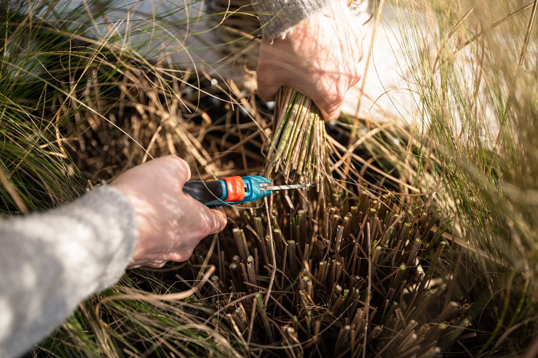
Looking at the picture, what's the actual width of the bundle of grass stems at column 298, row 140? Answer: 1.9 inches
The metal shear blade at column 283, row 187: how long? Answer: 1.8 inches
What is the depth value of the bundle of grass stems at column 298, row 140? Answer: 13.5 inches
